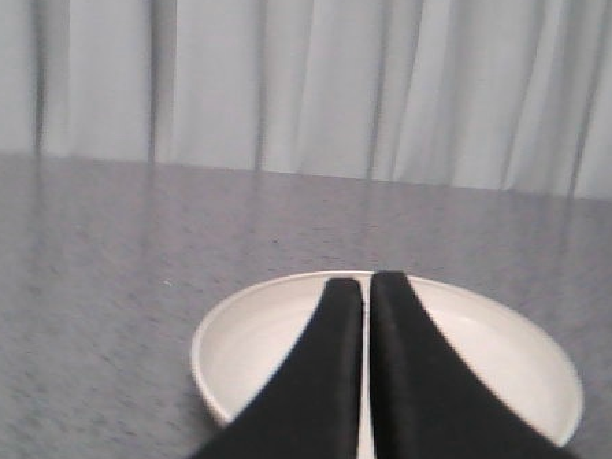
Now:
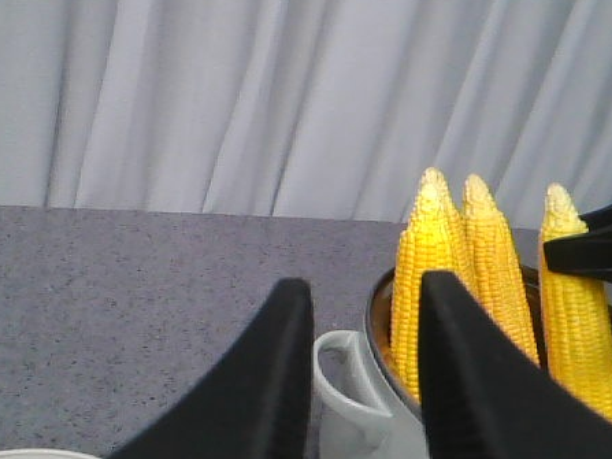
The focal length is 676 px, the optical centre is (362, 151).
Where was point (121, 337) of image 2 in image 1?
[450, 250]
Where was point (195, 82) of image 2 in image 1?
[490, 62]
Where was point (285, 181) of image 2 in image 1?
[583, 158]
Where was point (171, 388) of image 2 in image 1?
[504, 281]
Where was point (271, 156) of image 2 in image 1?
[567, 133]
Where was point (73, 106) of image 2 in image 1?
[389, 89]
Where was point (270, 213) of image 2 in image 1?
[570, 193]
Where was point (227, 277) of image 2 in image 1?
[539, 227]
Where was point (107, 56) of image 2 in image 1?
[417, 39]
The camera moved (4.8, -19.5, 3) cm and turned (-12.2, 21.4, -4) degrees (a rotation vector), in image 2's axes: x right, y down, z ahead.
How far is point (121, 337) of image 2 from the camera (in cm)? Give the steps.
In image 1: (450, 250)
Lens distortion: small
With the camera's turn undone = (450, 250) rotated by (12.2, -21.4, 4) degrees = (191, 101)
Parallax in y = 101 − 337 = -236 px
Pixels from centre = 101 − 151 = -50 px
Depth = (focal length × move down − pixels from centre × move ahead) / parallax = (676 × (-19.5) − (-50) × 3) / (-236) = (-13182 − (-150)) / (-236) = -13032 / (-236) = 55.2 cm
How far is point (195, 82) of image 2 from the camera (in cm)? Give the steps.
In image 1: (490, 62)
Lens distortion: small
With the camera's turn undone = (490, 62) rotated by (12.2, -21.4, 4) degrees = (245, -92)
Parallax in y = -92 − 82 = -174 px
Pixels from centre = -92 − 151 = -243 px
Depth = (focal length × move down − pixels from centre × move ahead) / parallax = (676 × (-19.5) − (-243) × 3) / (-174) = (-13182 − (-729)) / (-174) = -12453 / (-174) = 71.6 cm
